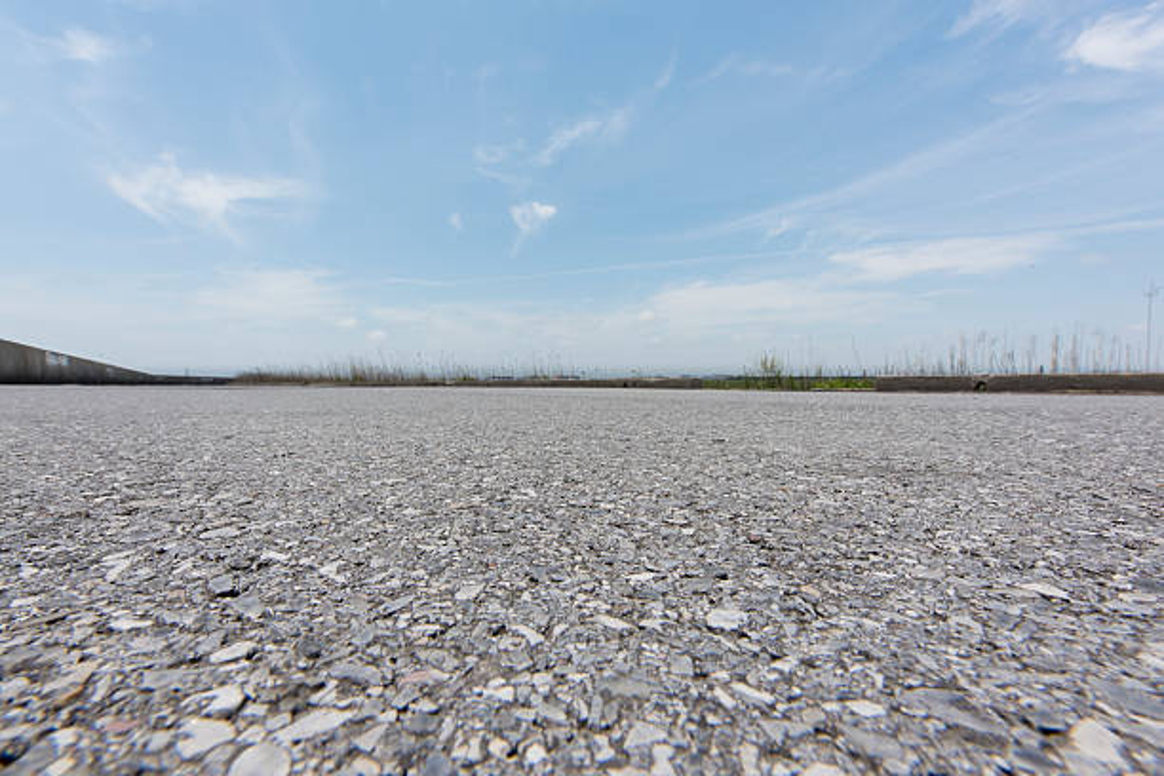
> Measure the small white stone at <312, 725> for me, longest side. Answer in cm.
1.7 centimetres
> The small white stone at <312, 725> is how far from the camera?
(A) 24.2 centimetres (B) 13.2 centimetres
B
